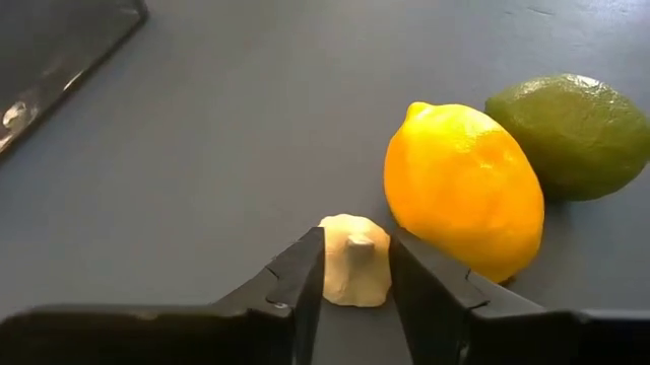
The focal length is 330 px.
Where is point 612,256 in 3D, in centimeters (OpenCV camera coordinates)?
(11.6, 2.8, 13.3)

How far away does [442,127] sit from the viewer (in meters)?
0.110

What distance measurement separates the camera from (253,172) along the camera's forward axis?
0.522ft

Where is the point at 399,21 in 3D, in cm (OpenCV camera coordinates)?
(4.8, -11.1, 22.0)

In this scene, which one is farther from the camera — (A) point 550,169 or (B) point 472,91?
(B) point 472,91

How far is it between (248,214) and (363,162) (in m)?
0.059

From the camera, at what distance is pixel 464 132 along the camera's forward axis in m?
0.109

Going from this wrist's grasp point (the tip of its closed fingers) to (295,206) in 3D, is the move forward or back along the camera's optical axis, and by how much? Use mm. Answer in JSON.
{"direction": "forward", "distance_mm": 39}

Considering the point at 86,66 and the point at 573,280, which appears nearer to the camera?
the point at 573,280

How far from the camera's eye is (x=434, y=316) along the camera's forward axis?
7.3cm

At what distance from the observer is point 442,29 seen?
0.702 feet

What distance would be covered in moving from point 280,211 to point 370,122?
0.068 meters

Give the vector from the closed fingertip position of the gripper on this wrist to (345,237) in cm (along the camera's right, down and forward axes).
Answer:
(-0.4, -0.2, 0.3)

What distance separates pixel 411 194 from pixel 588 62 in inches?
6.80

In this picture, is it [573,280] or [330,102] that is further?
[330,102]

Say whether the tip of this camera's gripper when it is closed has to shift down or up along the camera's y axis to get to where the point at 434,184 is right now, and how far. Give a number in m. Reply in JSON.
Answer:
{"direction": "up", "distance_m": 0.020}

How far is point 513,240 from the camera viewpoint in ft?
0.330

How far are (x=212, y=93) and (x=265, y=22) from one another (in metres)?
0.072

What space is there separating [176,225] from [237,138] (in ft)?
0.175

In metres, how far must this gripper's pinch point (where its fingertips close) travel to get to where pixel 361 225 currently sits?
0.008

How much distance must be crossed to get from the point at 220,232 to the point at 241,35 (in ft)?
0.464

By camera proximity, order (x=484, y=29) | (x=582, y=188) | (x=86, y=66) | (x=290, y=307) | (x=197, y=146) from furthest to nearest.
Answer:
(x=484, y=29)
(x=86, y=66)
(x=197, y=146)
(x=582, y=188)
(x=290, y=307)

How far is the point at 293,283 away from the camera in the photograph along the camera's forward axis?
0.219ft

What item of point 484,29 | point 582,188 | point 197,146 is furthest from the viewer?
point 484,29

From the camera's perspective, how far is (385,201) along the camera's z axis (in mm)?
149

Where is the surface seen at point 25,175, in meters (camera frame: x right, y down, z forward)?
(-0.151, -0.005, 0.162)

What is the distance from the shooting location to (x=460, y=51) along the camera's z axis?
202mm
